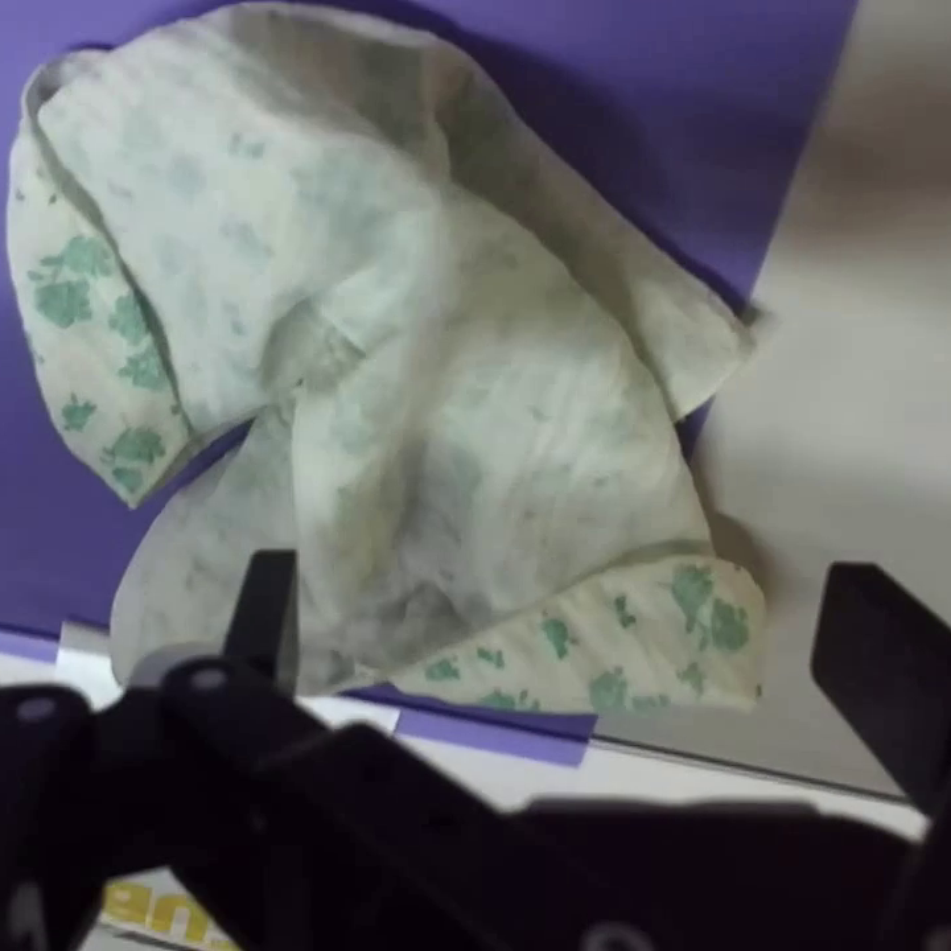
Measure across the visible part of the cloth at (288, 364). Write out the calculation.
Physical size ≈ 19.2 cm
Endpoints: (38, 378), (748, 341)
Apparent size = sqrt((748 - 38)^2 + (378 - 341)^2) = 711 px
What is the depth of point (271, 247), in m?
0.22
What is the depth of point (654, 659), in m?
0.28
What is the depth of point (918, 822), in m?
0.35
